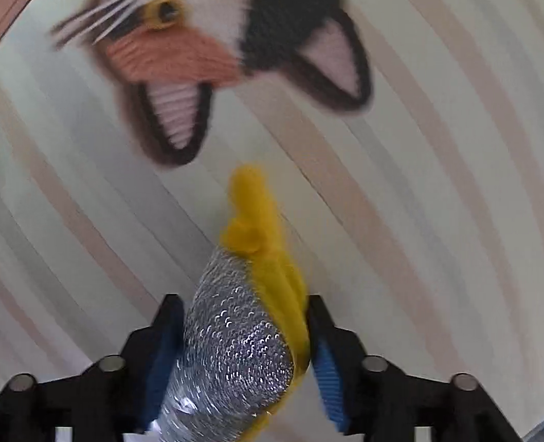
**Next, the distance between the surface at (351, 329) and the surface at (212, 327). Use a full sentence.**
From the surface at (351, 329) to the surface at (212, 327) it is 6.6 centimeters.

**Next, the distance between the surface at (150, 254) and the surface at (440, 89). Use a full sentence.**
From the surface at (150, 254) to the surface at (440, 89) it is 14.0 centimeters.

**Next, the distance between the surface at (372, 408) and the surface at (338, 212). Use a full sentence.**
From the surface at (372, 408) to the surface at (338, 212) it is 7.4 centimeters.

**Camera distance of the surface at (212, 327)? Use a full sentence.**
The surface at (212, 327) has a depth from the camera of 10.2 centimeters.

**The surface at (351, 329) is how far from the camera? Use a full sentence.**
From the viewpoint of this photo, the surface at (351, 329) is 13.5 centimeters away.

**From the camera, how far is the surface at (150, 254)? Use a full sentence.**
The picture puts the surface at (150, 254) at a depth of 12.7 centimeters.

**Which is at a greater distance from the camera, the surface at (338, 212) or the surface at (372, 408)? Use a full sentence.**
Between the surface at (372, 408) and the surface at (338, 212), the one that lies farther from the camera is the surface at (338, 212).

